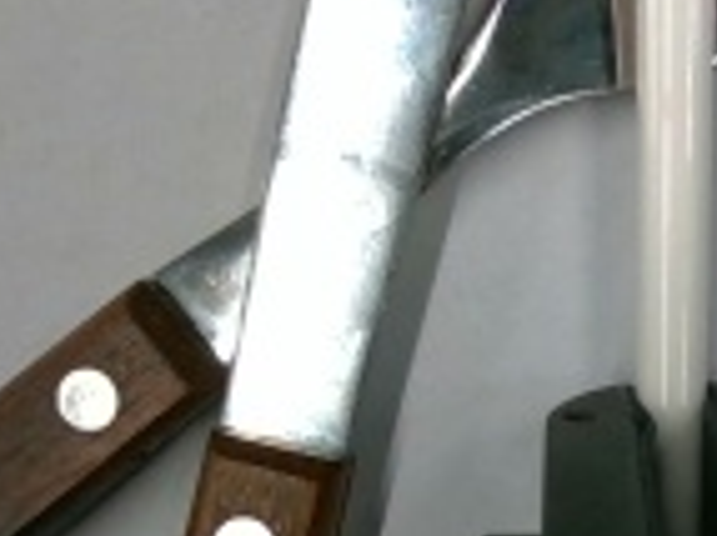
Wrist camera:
**Question:** Let me know the depth of the white chopstick @ (674, 177).
**Answer:** The camera is 10.0 cm from the white chopstick @ (674, 177).

**Question:** How far does point (689, 473) lie from the point of view of this shot?
**Answer:** About 8.8 cm.

**Question:** Distance between point (629, 408) and the white chopstick @ (674, 177) please
**Answer:** Close to 2.3 cm.

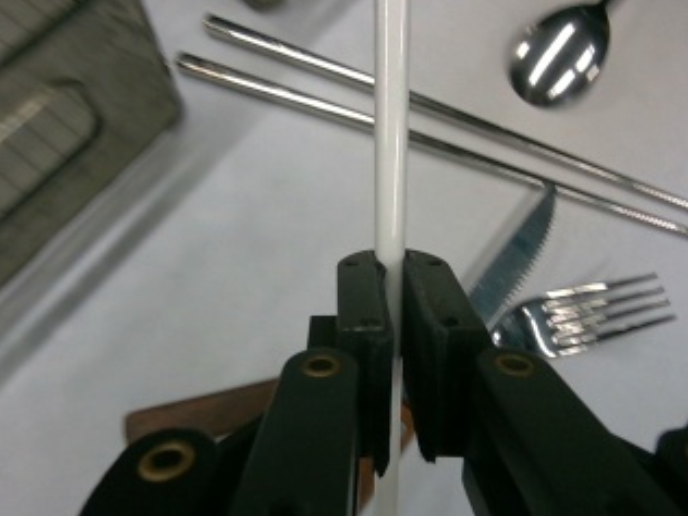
**Question:** Let me know the depth of the chopstick @ (430, 142).
**Answer:** The camera is 20.3 cm from the chopstick @ (430, 142).

**Question:** How far does point (678, 392) lie from the point of view of this shot?
**Answer:** About 18.7 cm.

**Question:** Distance between the chopstick @ (430, 142) and point (678, 392) please
**Answer:** Close to 14.4 cm.

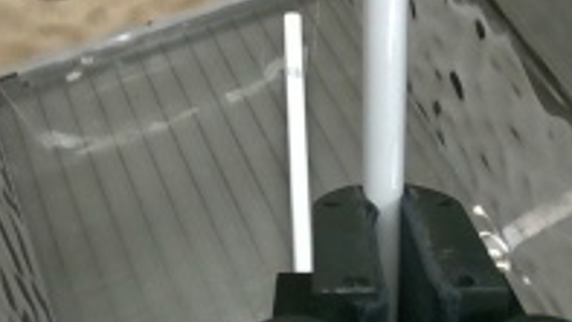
**Question:** Let me know the depth of point (178, 108).
**Answer:** The camera is 24.5 cm from point (178, 108).

**Question:** How far does point (471, 42) lie from the point of view of this shot?
**Answer:** About 19.1 cm.

**Question:** Distance between point (62, 172) and point (36, 149) please
**Answer:** Close to 1.4 cm.

